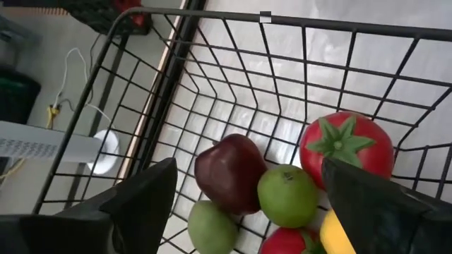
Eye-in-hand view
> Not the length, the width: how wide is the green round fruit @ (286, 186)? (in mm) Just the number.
44
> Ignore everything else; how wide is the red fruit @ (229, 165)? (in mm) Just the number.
60
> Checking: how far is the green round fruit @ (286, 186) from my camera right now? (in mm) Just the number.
165
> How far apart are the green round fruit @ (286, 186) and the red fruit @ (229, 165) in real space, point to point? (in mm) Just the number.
52
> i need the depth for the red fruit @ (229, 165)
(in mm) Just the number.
196
